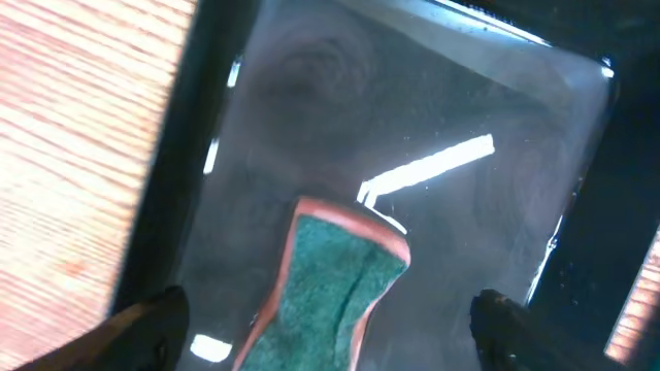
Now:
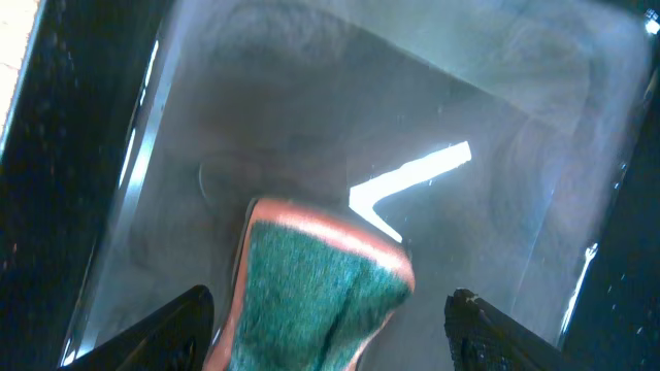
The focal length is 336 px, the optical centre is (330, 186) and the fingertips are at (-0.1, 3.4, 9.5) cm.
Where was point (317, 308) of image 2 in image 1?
[340, 276]
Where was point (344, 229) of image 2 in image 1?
[361, 221]
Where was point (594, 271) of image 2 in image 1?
[553, 260]
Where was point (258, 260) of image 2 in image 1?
[300, 241]
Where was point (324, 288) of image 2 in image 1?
[345, 262]
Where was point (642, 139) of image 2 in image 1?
[596, 159]
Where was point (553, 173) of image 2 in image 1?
[524, 182]
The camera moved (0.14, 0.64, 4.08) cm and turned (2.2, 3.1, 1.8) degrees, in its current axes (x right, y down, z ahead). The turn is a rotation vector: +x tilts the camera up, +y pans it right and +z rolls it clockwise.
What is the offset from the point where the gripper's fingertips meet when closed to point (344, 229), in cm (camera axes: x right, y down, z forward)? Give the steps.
In image 1: (361, 221)
Lens distortion: small
With the camera's turn undone = (361, 221) rotated by (-2.2, -3.1, -1.8) degrees = (344, 233)
Shift in y = 233 - 229 = 4 px, too small to triangulate
Depth ≈ 9.5 cm
Right of the camera = (x - centre x) · depth / focal length = (344 - 330) · 9.5 / 336 = 0.4 cm
Down from the camera = (y - centre y) · depth / focal length = (229 - 186) · 9.5 / 336 = 1.2 cm
Offset = (right, down, depth) - fingertips = (0.4, 1.2, 9.5) - (-0.1, 3.4, 9.5) = (0.5, -2.2, 0.0) cm
Between the fingers? no
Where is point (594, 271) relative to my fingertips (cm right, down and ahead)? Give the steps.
In image 1: (553, 260)
Lens distortion: small
With the camera's turn undone = (553, 260) rotated by (-2.2, -3.1, -1.8) degrees = (532, 264)
Shift in x = 532 - 594 = -62 px
Pixels from centre = 532 - 330 = 202 px
Depth = (focal length · move right - pixels from centre · move ahead) / shift = (336 · 0.14 - 202 · 4.08) / (-62) = (47.04 - 824.16) / (-62) = -777.12 / (-62) = 12.5 cm
Right of the camera = (x - centre x) · depth / focal length = (594 - 330) · 12.5 / 336 = 9.8 cm
Down from the camera = (y - centre y) · depth / focal length = (271 - 186) · 12.5 / 336 = 3.2 cm
Offset = (right, down, depth) - fingertips = (9.8, 3.2, 12.5) - (-0.1, 3.4, 9.5) = (9.9, -0.2, 3.0) cm
Between the fingers? no
